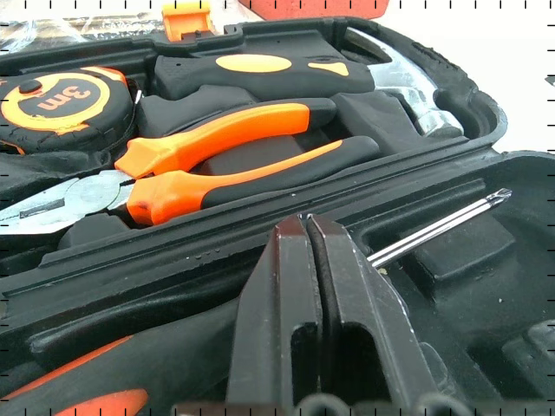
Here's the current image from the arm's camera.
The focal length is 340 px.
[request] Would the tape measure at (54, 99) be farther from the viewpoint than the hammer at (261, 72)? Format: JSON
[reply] {"result": false}
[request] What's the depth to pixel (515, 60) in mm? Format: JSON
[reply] {"result_mm": 283}
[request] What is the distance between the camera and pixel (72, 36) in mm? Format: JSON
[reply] {"result_mm": 201}
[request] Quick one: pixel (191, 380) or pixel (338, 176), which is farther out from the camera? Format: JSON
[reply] {"result": "pixel (338, 176)"}
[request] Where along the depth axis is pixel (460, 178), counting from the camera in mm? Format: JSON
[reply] {"result_mm": 137}
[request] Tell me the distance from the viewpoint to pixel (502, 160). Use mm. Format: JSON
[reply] {"result_mm": 143}
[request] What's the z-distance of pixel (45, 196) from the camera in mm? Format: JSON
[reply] {"result_mm": 120}
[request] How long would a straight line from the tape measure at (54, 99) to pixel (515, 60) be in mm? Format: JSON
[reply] {"result_mm": 336}
